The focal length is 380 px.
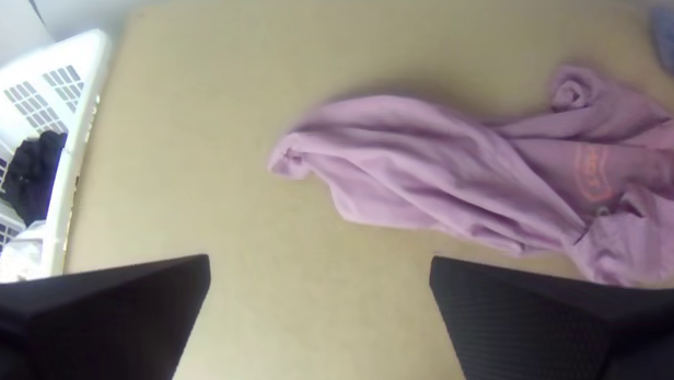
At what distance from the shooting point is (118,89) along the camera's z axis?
16.54 inches

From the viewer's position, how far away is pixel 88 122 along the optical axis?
38.9 cm

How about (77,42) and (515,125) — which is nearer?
(515,125)

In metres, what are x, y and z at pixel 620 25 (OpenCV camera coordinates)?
(0.516, -0.283, 0.486)

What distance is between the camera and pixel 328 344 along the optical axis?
0.30 meters

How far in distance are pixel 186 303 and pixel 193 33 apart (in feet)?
1.53

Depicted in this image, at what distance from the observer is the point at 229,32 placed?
0.46 m

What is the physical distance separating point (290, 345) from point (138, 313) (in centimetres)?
25.4

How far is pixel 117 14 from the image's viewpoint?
0.71 m

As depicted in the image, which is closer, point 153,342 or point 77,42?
point 153,342

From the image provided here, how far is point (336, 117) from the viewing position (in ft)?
1.19

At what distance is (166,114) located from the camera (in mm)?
400

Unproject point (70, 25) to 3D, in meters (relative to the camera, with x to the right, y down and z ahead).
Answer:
(-0.670, -0.408, 0.710)

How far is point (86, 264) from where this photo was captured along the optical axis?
32.3 cm

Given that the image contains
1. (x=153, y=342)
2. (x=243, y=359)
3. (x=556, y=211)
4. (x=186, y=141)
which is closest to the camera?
(x=153, y=342)

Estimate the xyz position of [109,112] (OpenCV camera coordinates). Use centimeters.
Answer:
(-28.4, -9.5, 40.5)

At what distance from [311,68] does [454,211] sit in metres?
0.23

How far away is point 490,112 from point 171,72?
38.9 cm

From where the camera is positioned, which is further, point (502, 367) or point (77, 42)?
point (77, 42)

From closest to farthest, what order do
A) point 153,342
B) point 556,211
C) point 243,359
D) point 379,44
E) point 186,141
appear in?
point 153,342 → point 243,359 → point 556,211 → point 186,141 → point 379,44

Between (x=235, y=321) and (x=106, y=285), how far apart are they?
0.882 ft

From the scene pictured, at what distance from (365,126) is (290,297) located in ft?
0.56

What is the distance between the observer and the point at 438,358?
29.2cm
